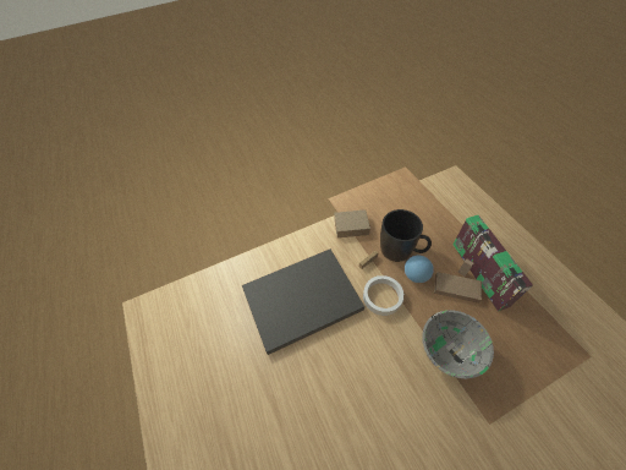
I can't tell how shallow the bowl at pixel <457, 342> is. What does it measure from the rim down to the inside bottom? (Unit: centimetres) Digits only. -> 6
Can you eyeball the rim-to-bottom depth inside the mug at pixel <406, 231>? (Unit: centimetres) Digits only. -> 10
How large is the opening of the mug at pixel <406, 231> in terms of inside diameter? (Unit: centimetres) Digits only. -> 9
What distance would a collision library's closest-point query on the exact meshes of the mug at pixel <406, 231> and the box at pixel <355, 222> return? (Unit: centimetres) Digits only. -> 4
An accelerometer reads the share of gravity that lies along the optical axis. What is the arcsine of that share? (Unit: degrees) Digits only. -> 54
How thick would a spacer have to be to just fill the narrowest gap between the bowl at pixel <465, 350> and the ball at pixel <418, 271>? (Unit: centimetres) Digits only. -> 9
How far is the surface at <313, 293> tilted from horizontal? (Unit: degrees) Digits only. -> 0
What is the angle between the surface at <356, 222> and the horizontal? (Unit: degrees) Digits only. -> 0
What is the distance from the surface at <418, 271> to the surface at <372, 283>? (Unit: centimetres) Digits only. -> 11
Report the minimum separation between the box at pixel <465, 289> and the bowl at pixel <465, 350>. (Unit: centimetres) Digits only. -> 7
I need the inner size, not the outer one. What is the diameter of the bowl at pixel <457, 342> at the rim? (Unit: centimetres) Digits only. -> 13
